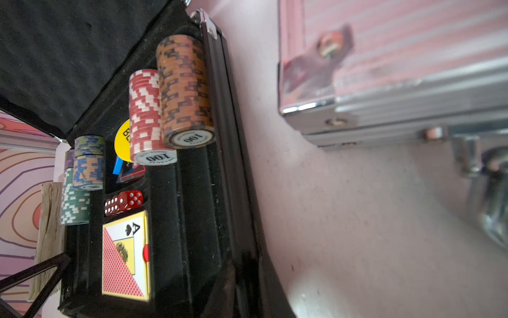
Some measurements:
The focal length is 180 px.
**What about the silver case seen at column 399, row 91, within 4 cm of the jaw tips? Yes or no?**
no

